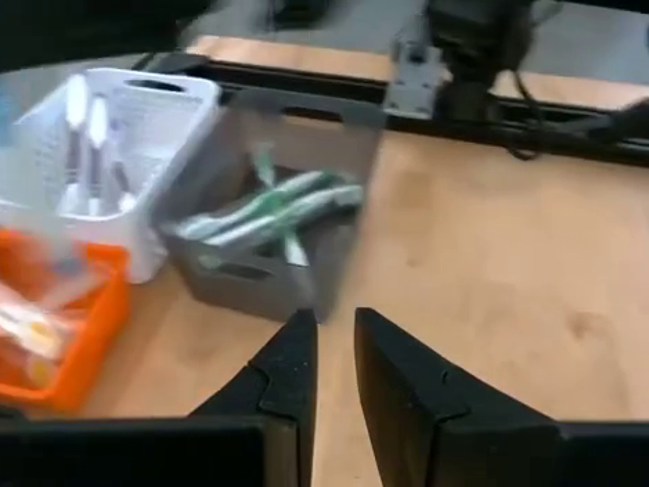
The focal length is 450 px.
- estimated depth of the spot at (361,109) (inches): 15.4
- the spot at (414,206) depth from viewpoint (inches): 16.7
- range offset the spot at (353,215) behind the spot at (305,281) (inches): 4.4
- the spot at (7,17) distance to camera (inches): 5.2
